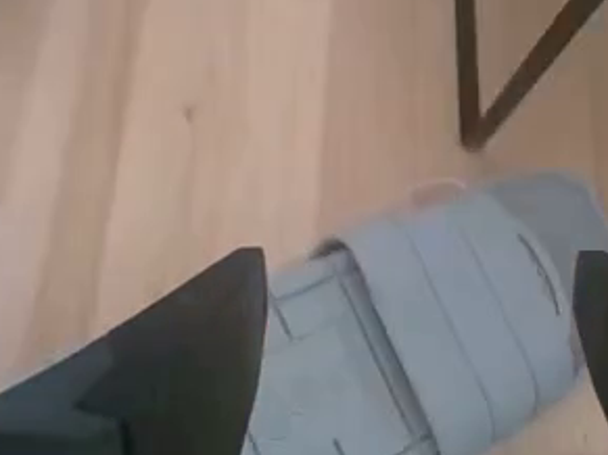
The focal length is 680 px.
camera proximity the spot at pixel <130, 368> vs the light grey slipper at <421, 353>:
The spot at pixel <130, 368>.
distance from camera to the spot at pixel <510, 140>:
33.6 centimetres.
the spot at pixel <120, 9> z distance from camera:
34.2 centimetres.
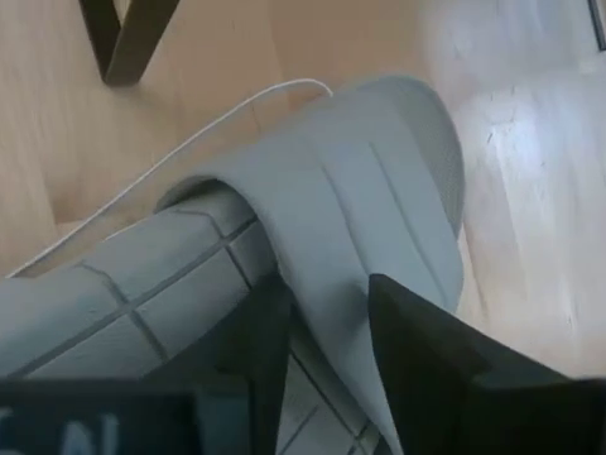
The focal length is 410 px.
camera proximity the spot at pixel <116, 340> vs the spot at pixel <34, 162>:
The spot at pixel <116, 340>.
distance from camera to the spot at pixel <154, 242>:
8.9 centimetres.
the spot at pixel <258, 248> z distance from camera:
10.0 centimetres.
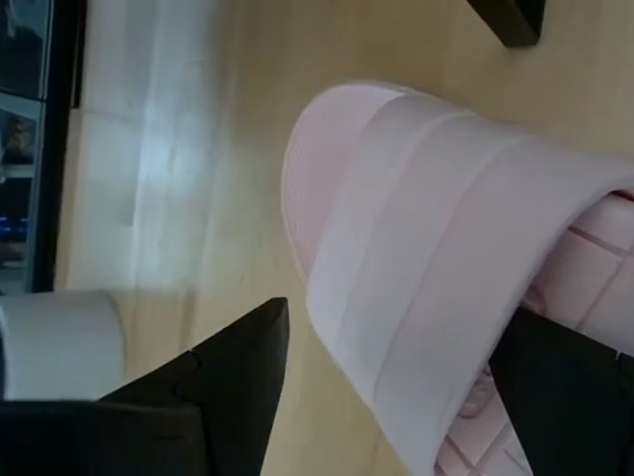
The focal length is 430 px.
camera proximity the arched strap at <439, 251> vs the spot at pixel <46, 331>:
The arched strap at <439, 251>.
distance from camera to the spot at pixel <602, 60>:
14.3 centimetres.
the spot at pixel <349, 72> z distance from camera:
20.9 centimetres.
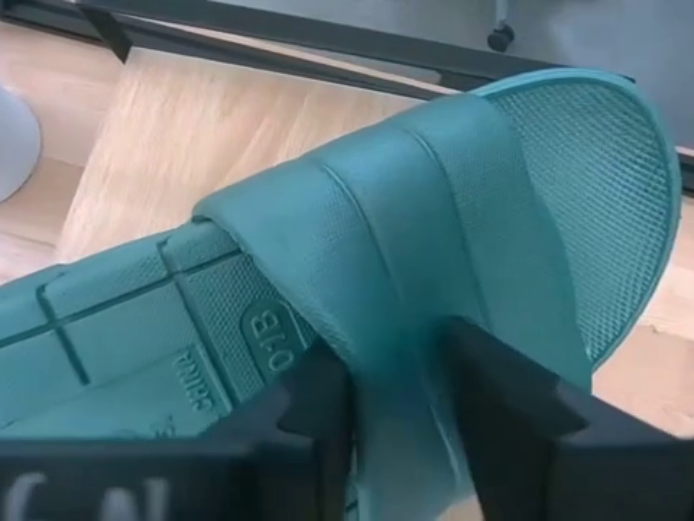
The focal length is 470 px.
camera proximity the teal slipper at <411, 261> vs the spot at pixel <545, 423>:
The spot at pixel <545, 423>.
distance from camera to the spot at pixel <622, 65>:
125.6 centimetres.
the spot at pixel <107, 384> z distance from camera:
10.1 centimetres.
